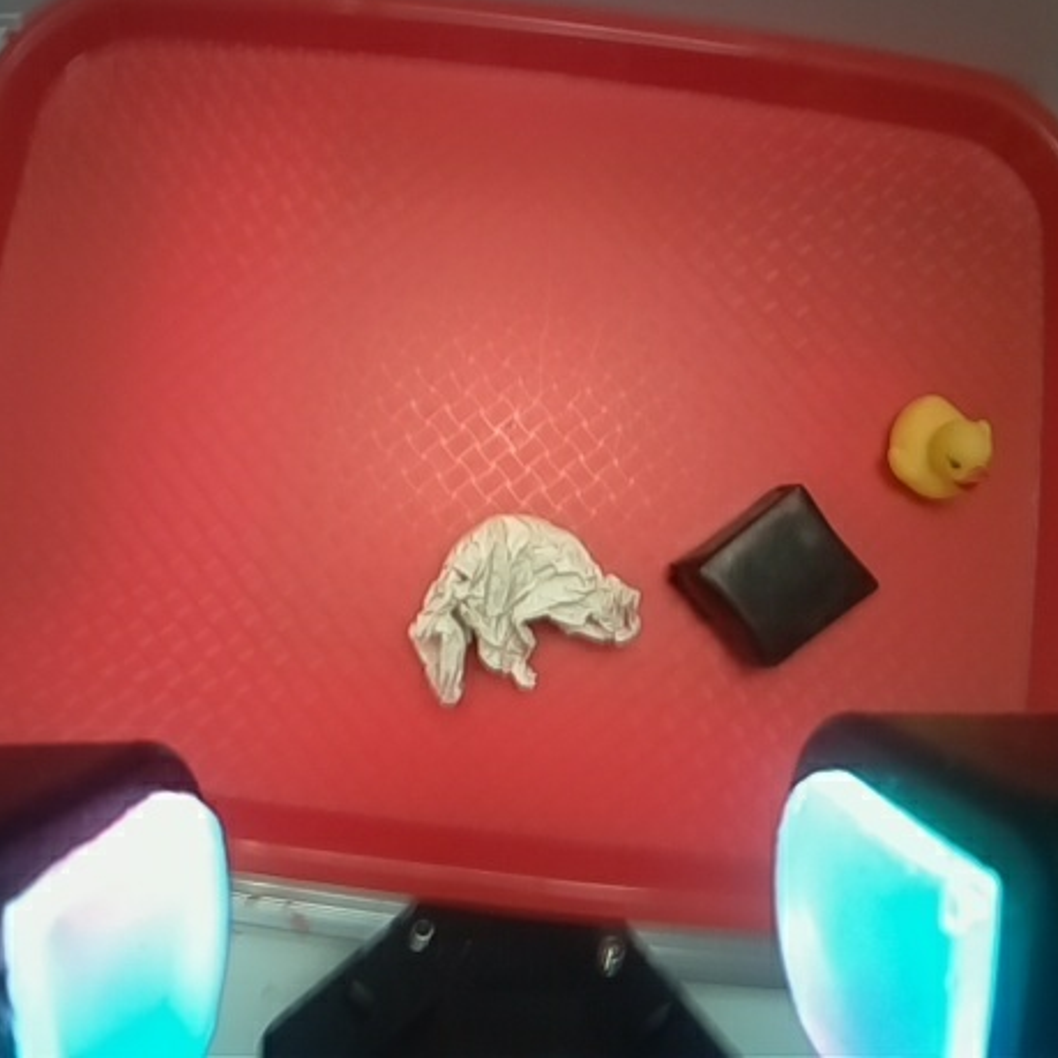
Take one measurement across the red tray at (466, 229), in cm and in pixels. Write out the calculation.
True span ≈ 33.8 cm
Edge pixels: (452, 897), (560, 14)
Span in the image = √((560 − 452)² + (897 − 14)²) = 890 px
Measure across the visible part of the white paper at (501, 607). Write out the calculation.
True span ≈ 7.3 cm
Edge pixels: (415, 648), (594, 563)
Span in the image = √((594 − 415)² + (648 − 563)²) = 198 px
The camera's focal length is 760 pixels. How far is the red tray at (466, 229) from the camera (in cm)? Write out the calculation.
Distance from the camera = focal length × true span / span in the image = 760 × 33.8 / 890 = 28.9 cm
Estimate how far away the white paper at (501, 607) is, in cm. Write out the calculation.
Distance from the camera = focal length × true span / span in the image = 760 × 7.3 / 198 = 28.0 cm
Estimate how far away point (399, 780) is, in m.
0.28
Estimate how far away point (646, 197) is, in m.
0.30
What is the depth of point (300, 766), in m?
0.28
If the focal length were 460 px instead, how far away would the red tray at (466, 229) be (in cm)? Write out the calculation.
Distance from the camera = focal length × true span / span in the image = 460 × 33.8 / 890 = 17.5 cm
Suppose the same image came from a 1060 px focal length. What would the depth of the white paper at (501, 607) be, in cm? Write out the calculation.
Distance from the camera = focal length × true span / span in the image = 1060 × 7.3 / 198 = 39.1 cm
